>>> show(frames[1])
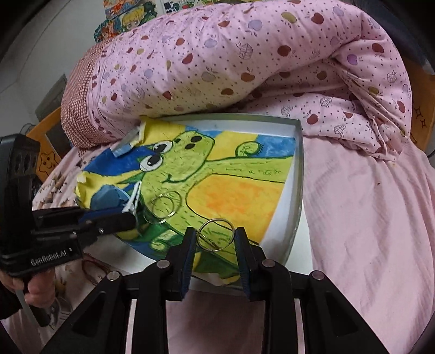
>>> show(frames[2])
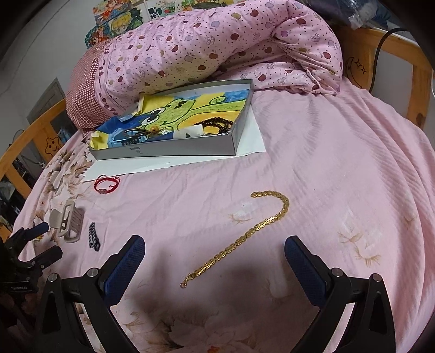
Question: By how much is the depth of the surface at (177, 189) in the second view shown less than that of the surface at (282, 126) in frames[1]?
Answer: 0.047 m.

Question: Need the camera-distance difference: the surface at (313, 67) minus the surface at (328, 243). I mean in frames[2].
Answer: 0.135 m.

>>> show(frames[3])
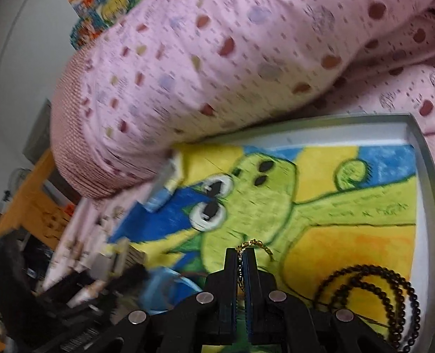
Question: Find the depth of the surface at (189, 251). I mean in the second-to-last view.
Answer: 0.140 m.

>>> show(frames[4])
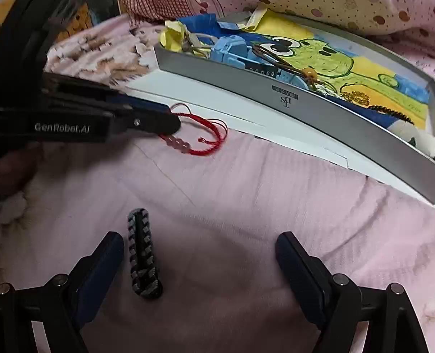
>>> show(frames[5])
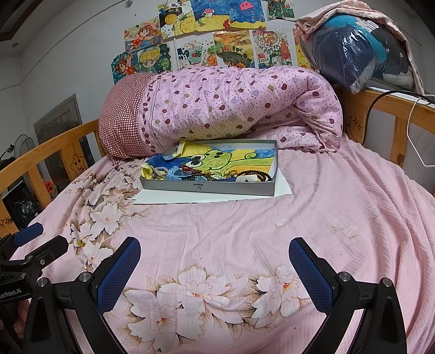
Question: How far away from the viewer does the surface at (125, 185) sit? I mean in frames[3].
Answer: 0.430 m.

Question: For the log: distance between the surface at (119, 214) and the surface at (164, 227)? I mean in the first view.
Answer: 0.065 m.

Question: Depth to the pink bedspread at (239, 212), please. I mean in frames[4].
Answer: 0.124 m.

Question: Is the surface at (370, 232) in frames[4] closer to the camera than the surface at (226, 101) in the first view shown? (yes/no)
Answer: Yes.

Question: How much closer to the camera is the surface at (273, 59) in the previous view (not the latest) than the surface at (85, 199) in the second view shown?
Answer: 0.041 m.

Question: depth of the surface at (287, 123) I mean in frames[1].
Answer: 0.234 m.

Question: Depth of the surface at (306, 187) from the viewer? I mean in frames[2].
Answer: 0.145 m.

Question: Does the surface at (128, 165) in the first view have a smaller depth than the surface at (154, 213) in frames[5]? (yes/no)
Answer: Yes.

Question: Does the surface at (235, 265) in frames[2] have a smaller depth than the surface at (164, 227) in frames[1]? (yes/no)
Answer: Yes.

